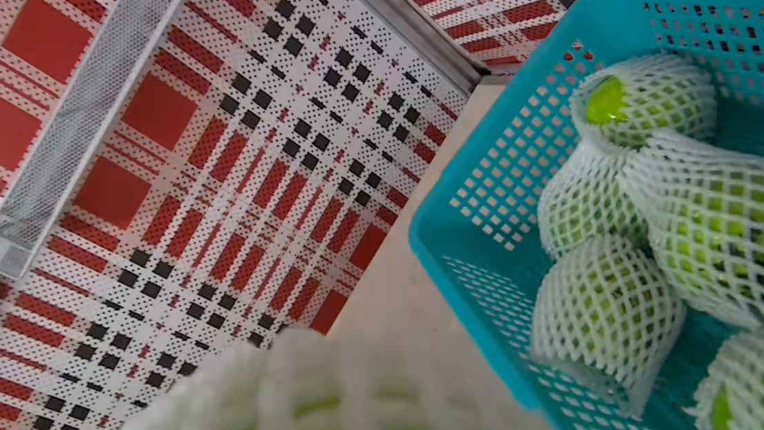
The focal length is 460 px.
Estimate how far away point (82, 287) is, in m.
0.602
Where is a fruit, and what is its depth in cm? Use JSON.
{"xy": [606, 323], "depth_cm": 27.2}
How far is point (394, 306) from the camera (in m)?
0.569
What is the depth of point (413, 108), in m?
0.708
